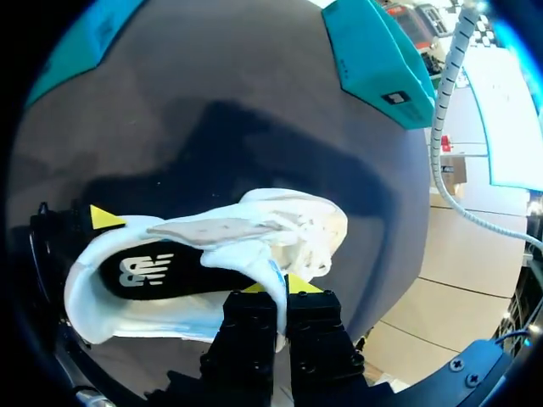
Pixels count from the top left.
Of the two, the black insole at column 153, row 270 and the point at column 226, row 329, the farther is the black insole at column 153, row 270.
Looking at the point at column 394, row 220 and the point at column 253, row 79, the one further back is the point at column 394, row 220.
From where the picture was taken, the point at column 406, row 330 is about 57.5 inches away.
